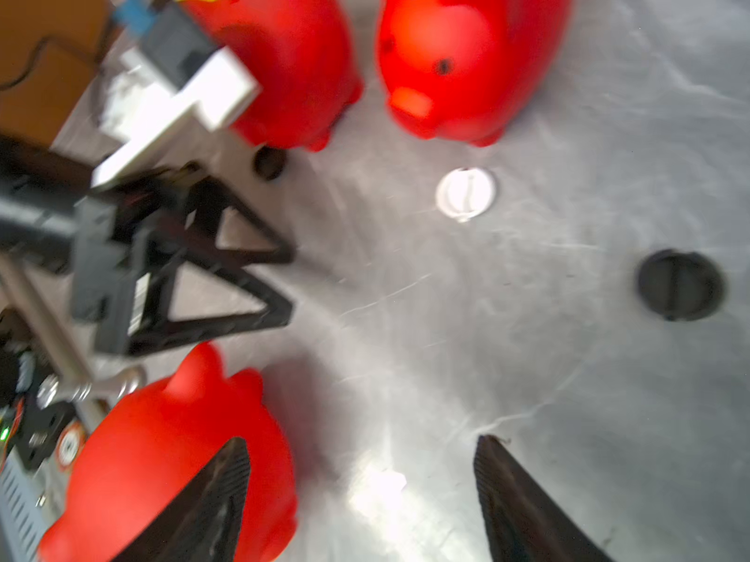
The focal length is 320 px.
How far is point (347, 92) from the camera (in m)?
0.25
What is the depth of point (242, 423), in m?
0.18
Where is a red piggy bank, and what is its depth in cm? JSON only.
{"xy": [466, 55], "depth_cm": 15.4}
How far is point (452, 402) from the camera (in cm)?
19.6
